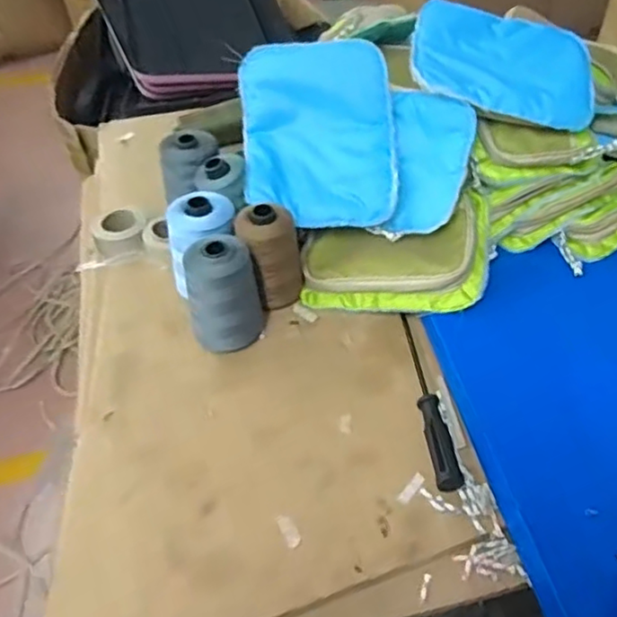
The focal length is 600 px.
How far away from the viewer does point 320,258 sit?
2.242 ft

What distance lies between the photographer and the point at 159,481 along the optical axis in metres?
0.558

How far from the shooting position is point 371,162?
2.196 ft

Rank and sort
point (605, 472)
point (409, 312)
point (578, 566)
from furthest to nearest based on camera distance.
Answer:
1. point (409, 312)
2. point (605, 472)
3. point (578, 566)

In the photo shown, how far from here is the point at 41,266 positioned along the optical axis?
1.673 metres

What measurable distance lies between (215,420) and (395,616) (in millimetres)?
226

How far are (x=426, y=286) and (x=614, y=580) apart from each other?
312 millimetres

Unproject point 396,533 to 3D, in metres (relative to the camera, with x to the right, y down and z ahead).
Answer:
(0.077, 0.183, 0.519)

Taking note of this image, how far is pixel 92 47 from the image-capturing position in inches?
44.10

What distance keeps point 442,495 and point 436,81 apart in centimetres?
42.8

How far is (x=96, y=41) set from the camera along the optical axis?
3.691 ft

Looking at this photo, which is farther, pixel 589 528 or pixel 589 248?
pixel 589 248

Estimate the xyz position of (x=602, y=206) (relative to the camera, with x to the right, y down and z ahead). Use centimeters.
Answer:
(35.4, -12.2, 66.8)

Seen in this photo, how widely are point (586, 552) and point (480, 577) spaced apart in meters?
0.088

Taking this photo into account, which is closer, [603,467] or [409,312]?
[603,467]

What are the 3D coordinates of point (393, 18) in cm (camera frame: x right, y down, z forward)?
(11.4, -38.6, 75.6)

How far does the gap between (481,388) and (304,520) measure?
0.636 ft

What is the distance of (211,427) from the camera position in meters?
0.590

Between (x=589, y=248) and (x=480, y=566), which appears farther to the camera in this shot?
(x=589, y=248)

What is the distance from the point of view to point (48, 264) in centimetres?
167.3

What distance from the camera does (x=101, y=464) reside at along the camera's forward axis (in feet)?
1.864

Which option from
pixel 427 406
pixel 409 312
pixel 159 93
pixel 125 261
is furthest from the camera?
pixel 159 93

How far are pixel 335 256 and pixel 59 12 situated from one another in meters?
2.017
